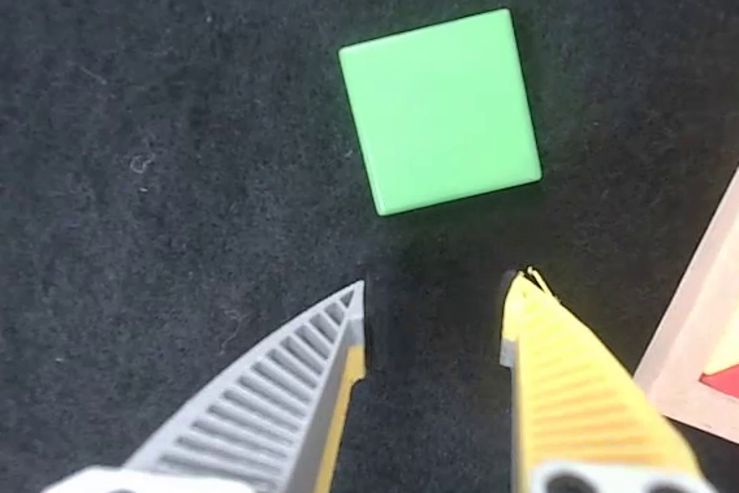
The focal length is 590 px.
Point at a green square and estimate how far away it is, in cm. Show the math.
Location: (440, 111)
Edges: (356, 132), (526, 93)
Size in pixels = √((526 - 356)² + (132 - 93)²) = 174 px
Physical size ≈ 3.5 cm
Distance from the camera = focal length × physical size / size in pixels = 590 × 3.5 / 174 = 11.9 cm
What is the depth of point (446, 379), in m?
0.141
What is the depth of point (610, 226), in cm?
13.4
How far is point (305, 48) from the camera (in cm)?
12.7
